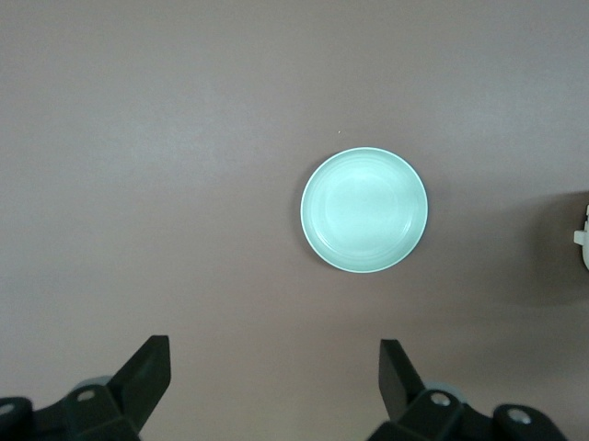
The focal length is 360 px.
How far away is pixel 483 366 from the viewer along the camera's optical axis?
564mm

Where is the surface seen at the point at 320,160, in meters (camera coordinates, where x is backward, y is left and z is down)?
(-0.536, -0.035, -0.098)

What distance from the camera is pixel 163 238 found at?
55.9 cm

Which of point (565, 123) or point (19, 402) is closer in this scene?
point (19, 402)

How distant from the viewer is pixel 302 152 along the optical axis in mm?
536

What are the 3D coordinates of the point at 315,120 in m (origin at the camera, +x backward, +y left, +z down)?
(-0.527, -0.027, -0.155)

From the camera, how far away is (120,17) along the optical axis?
51.6 cm

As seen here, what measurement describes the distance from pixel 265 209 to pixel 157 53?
27.7cm

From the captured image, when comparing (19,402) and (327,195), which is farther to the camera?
(327,195)

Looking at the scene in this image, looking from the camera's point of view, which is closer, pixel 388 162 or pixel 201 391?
pixel 388 162

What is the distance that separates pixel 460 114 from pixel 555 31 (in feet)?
0.54

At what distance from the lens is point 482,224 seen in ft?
1.76

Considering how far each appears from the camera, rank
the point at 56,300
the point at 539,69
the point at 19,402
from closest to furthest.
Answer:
1. the point at 19,402
2. the point at 539,69
3. the point at 56,300

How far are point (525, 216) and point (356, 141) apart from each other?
0.28 meters

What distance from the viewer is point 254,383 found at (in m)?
0.58

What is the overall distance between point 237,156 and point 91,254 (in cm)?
28.4

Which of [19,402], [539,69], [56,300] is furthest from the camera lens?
[56,300]

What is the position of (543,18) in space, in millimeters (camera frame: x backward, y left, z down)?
(-494, -341, -287)

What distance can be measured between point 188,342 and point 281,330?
0.15 meters

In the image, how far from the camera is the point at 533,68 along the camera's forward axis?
503 millimetres

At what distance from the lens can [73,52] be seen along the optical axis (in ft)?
1.73

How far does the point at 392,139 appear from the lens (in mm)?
526

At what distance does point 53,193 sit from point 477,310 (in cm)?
68.8
